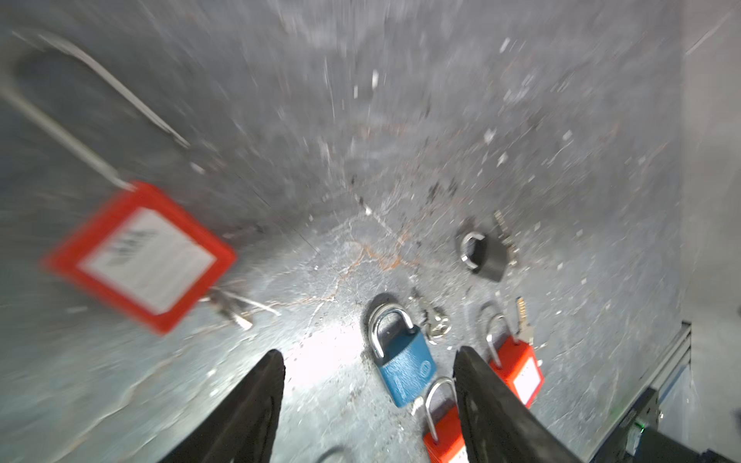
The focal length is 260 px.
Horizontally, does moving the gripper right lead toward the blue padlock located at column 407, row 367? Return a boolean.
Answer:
True
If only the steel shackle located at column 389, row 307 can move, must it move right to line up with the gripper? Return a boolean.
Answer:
False
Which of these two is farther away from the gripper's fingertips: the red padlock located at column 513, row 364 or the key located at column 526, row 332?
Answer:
The key.
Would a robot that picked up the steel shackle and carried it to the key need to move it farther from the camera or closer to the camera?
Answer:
Farther.
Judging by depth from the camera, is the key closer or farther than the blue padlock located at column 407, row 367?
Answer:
Farther.
